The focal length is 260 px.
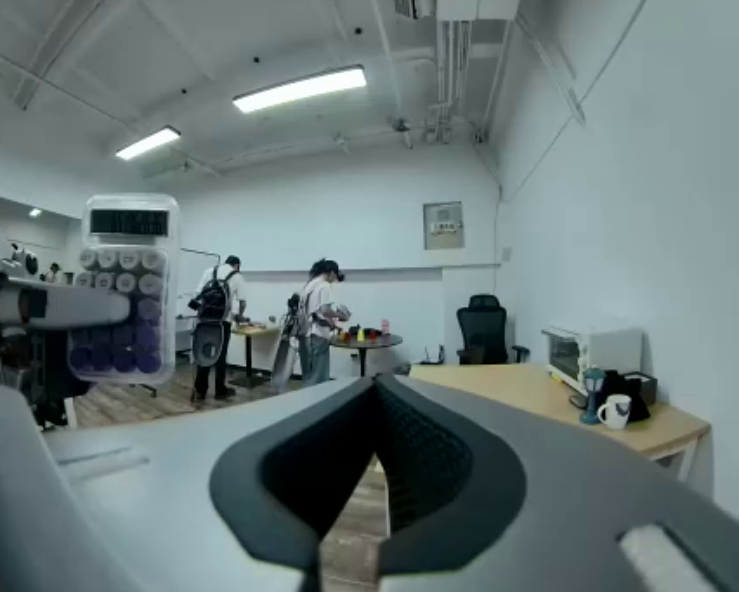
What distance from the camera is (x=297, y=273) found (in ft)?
11.16

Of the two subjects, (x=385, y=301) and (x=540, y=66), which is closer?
(x=540, y=66)

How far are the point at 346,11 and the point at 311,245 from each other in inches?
100.81

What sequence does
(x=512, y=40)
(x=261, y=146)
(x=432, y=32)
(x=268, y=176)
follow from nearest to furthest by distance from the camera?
(x=512, y=40)
(x=432, y=32)
(x=261, y=146)
(x=268, y=176)

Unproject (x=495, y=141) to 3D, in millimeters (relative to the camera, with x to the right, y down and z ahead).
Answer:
(1465, -1754, 2526)

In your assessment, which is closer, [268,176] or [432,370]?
[432,370]

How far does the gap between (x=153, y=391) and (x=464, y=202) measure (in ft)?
13.91

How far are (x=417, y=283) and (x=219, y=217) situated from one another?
314.6cm

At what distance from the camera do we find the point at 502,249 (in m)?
2.68

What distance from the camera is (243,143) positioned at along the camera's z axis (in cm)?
303.6

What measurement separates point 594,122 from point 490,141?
2.08 meters

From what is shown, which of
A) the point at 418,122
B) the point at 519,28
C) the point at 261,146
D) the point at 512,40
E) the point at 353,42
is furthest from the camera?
the point at 261,146

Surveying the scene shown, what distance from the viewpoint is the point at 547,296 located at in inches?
69.49

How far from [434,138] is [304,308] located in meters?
2.46

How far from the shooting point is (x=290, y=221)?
11.000 ft

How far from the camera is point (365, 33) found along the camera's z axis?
63.60 inches

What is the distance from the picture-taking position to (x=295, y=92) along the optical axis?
1.74 meters

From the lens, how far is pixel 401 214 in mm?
2996

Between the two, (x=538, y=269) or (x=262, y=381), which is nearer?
(x=538, y=269)

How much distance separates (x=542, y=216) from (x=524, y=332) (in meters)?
1.13

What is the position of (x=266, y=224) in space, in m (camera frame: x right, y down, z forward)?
(-1.450, -0.964, 3.452)

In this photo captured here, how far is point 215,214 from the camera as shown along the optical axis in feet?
12.13

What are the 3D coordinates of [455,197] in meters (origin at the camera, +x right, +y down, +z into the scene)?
(1.007, -1.140, 2.830)
